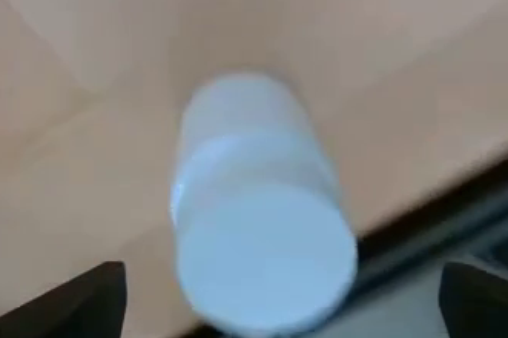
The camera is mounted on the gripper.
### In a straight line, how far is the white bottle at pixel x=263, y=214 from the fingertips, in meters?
0.022 meters

